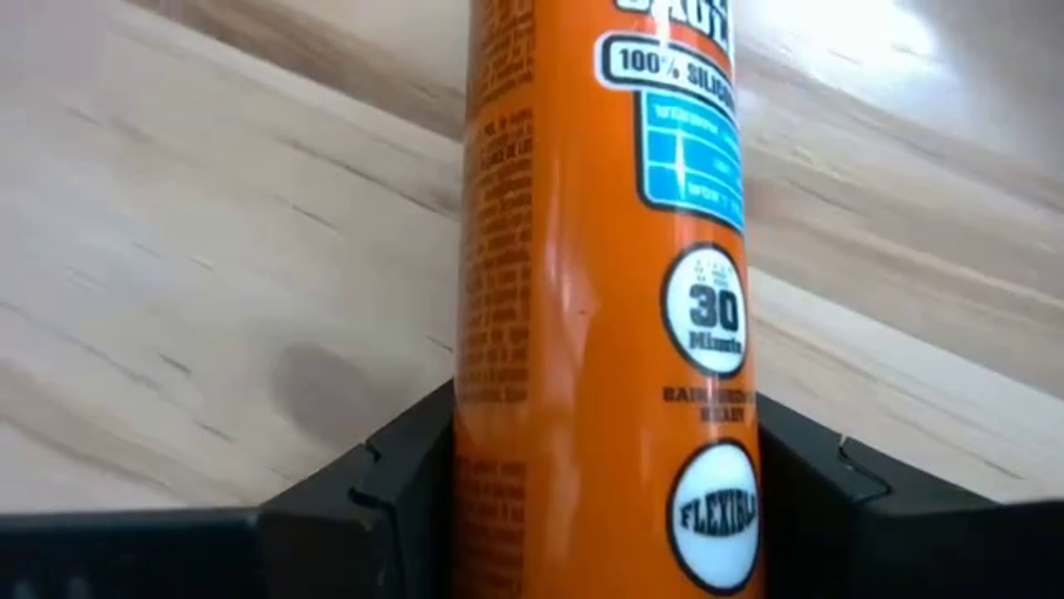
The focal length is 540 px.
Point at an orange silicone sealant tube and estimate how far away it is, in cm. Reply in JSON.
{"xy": [607, 458], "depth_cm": 6.1}
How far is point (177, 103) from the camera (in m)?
0.131
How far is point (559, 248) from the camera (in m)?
0.067
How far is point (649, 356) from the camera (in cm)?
6.3
